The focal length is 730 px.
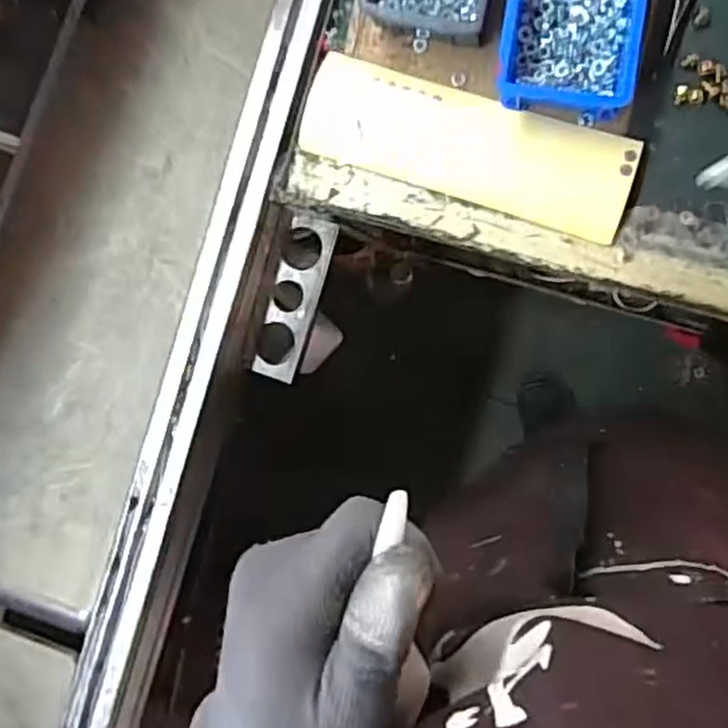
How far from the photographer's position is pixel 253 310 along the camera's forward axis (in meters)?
0.673

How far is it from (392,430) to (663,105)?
3.044 feet

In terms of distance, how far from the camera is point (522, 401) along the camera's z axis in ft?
4.215

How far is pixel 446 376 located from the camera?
133.4 cm

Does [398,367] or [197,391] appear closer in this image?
[197,391]

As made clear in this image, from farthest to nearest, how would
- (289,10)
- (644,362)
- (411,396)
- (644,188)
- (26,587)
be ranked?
(411,396) > (644,362) > (26,587) > (289,10) > (644,188)

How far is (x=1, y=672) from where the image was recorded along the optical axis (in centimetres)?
69.4

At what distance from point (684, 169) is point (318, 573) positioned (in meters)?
0.435

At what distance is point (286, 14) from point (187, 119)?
12.3 centimetres

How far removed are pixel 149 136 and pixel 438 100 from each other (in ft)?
0.832

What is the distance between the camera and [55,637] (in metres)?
0.684

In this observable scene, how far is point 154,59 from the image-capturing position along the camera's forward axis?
626 mm

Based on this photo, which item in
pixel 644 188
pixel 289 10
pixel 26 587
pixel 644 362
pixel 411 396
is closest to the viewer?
pixel 644 188

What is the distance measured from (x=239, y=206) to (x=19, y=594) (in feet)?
1.276

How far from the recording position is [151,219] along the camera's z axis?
636 millimetres

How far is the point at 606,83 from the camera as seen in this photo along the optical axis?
20.25 inches

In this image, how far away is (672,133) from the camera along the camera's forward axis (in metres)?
0.529

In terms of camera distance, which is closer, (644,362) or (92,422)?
(92,422)

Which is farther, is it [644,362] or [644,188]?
[644,362]

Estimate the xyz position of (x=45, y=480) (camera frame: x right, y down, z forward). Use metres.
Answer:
(-0.274, 0.099, 0.675)

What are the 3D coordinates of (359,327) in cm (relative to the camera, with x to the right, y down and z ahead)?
(-0.6, -6.8, 134.5)

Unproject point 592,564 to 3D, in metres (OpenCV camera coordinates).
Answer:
(0.119, 0.103, 0.379)

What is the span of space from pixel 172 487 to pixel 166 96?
334 millimetres
